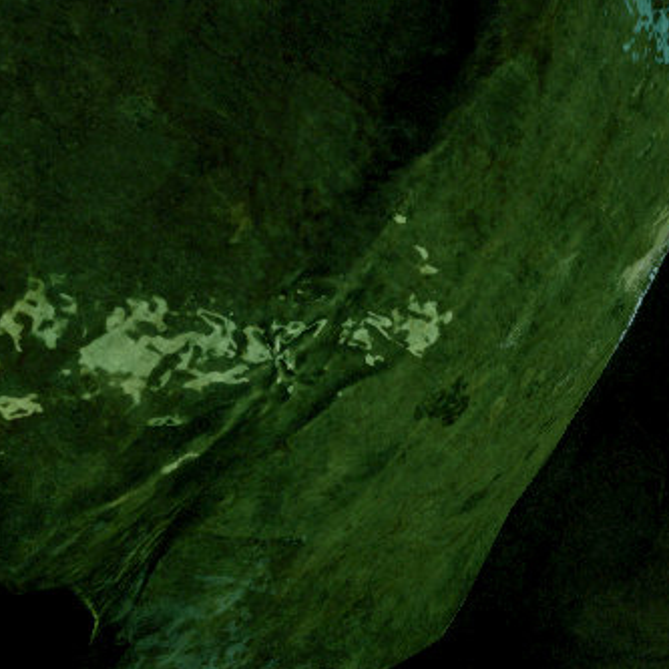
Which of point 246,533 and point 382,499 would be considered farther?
point 382,499

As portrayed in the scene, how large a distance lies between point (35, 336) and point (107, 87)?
0.45m

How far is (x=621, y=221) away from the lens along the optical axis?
196 cm

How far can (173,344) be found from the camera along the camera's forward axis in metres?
1.23

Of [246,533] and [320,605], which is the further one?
[320,605]

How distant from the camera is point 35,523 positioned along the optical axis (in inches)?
46.0

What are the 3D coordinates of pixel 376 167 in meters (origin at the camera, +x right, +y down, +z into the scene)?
(0.09, -0.35, 1.38)

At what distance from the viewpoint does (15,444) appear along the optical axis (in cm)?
112

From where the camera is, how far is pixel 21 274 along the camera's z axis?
1.09m

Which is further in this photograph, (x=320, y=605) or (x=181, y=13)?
(x=320, y=605)

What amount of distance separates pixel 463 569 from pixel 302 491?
1512mm

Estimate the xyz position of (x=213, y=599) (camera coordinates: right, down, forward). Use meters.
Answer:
(-0.32, 0.72, 1.72)

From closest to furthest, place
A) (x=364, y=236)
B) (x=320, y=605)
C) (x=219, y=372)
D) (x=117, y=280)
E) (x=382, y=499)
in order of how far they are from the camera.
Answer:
(x=117, y=280) < (x=219, y=372) < (x=364, y=236) < (x=382, y=499) < (x=320, y=605)

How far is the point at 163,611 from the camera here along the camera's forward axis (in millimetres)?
1649

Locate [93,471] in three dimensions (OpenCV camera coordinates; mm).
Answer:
(-450, 257, 1201)

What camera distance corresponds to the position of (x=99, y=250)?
115 cm

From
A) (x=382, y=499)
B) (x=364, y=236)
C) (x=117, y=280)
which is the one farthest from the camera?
(x=382, y=499)

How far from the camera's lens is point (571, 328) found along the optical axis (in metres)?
2.10

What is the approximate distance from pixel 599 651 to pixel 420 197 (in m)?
4.50

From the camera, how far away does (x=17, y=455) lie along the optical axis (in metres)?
1.13

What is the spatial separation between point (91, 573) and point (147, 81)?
40.6 inches

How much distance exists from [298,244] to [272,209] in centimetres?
9

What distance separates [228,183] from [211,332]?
288mm
